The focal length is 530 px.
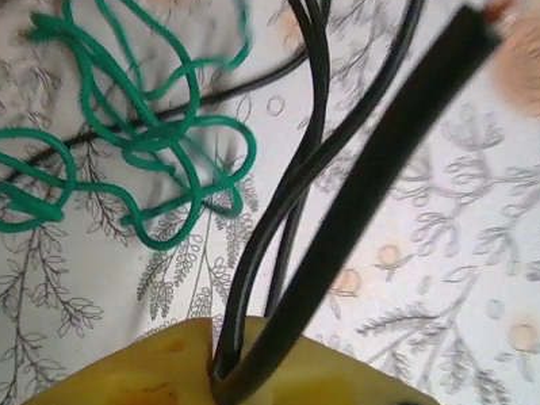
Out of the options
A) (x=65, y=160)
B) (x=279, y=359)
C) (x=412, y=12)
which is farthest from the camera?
(x=412, y=12)

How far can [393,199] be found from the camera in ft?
0.61

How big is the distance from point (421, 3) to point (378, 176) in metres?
0.16

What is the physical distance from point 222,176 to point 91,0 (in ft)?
0.24

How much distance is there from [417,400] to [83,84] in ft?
0.46

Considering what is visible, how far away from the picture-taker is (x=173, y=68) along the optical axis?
0.17 metres

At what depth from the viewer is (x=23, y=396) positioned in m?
0.17

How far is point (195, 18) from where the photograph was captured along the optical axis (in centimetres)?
17.5

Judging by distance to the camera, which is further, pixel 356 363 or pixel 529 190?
pixel 529 190

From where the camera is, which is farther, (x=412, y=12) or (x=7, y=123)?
(x=412, y=12)

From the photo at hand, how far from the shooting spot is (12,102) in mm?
165

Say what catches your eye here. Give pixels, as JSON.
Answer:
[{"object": "green cable", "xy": [163, 152]}, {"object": "black cable", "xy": [362, 195]}]

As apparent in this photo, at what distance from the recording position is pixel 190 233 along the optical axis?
0.17 metres

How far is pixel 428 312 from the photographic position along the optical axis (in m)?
0.19

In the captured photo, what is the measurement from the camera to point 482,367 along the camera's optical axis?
0.19 meters

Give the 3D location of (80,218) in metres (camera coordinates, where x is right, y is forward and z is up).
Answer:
(-0.062, 0.169, -0.005)

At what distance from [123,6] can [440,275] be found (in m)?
0.14

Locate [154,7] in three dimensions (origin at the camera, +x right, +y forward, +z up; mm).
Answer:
(-39, 172, 67)
